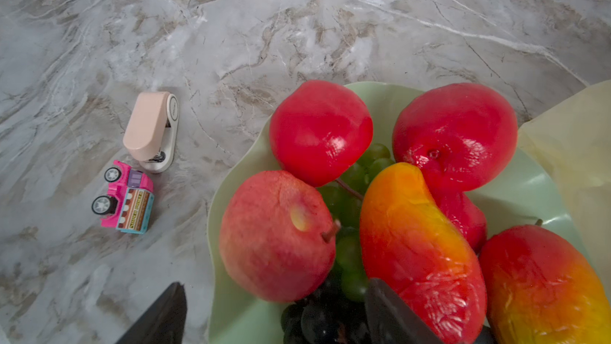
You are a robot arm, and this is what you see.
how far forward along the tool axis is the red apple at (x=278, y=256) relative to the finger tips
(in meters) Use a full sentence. Depth-wise, along the approach, the red apple at (x=278, y=256) lies in front of the fingers by 0.017 m.
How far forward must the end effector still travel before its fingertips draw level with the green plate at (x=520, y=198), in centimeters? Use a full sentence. The green plate at (x=520, y=198) lies ahead of the gripper tips, along the gripper axis, by 7.0 cm.
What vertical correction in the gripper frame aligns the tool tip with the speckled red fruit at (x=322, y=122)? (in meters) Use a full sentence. The gripper's vertical error to the speckled red fruit at (x=322, y=122), expressed in its own frame, is 0.045 m up.
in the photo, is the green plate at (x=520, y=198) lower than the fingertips No.
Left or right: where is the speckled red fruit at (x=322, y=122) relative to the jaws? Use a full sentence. Horizontally, the speckled red fruit at (x=322, y=122) is offset from the gripper to the right.
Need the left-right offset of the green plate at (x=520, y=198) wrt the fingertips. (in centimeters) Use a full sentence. The lateral offset of the green plate at (x=520, y=198) from the gripper fingertips is 16.2 cm right.
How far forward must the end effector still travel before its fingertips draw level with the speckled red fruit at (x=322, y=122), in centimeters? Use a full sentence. In the gripper's forward direction, the gap from the tips to the speckled red fruit at (x=322, y=122) measures 5.6 cm.
